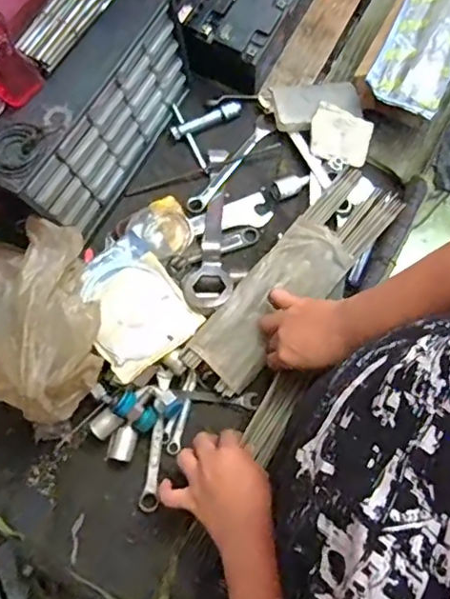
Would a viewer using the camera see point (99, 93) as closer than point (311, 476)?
No

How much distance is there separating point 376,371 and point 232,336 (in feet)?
1.053

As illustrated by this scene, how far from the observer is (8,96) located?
1.882 feet

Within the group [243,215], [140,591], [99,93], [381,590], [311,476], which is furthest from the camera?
[243,215]

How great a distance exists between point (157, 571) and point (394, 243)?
490 mm

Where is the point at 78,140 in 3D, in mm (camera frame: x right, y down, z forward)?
(-166, -183, 621)

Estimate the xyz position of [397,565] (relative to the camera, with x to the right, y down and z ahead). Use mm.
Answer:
(87, 132, 288)

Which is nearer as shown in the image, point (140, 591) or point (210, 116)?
point (140, 591)

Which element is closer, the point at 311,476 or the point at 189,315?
the point at 311,476

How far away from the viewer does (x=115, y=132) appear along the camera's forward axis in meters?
0.680

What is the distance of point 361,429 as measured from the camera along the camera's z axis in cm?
36.3

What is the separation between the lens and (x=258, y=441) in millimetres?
689

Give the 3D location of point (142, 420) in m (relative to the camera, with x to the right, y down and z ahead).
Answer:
(-0.097, 0.142, 0.696)

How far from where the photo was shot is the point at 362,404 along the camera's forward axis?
372mm

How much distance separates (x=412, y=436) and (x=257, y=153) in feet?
1.776

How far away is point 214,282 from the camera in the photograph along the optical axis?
71.9cm

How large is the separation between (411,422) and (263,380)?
1.267 ft

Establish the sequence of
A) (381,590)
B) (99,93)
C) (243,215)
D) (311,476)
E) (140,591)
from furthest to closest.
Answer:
(243,215) → (140,591) → (99,93) → (311,476) → (381,590)

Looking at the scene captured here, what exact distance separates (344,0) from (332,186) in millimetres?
341

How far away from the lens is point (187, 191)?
77.8cm

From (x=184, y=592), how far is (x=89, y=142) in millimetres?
528

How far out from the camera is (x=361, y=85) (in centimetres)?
75.2

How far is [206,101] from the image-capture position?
78.9cm
